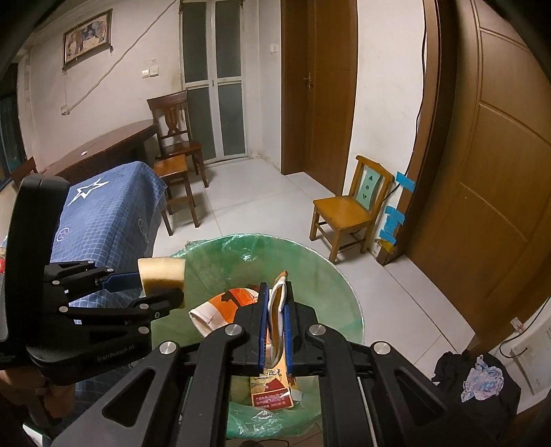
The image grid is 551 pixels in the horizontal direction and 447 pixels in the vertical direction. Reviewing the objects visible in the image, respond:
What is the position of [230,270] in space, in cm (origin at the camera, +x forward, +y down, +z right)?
(29.8, 5.3, -6.5)

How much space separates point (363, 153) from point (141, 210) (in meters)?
1.104

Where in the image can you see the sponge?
(162, 274)

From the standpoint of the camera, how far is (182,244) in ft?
4.356

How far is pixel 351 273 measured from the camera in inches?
44.54

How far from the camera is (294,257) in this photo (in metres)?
0.281

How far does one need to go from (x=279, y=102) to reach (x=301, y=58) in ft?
1.615

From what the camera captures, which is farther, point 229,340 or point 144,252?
point 144,252

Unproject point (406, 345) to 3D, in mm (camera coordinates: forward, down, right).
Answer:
(771, 542, 640)

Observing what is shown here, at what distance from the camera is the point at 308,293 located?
279 millimetres

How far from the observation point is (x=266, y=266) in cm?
30.0

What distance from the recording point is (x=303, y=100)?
65.18 inches

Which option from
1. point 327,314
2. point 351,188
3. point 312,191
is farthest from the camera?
point 312,191

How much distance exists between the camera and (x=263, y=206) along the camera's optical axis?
1669 mm

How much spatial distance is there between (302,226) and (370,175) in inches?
23.69

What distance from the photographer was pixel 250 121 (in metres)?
2.207

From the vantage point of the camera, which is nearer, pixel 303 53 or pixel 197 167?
pixel 303 53

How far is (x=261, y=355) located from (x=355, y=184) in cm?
122.4
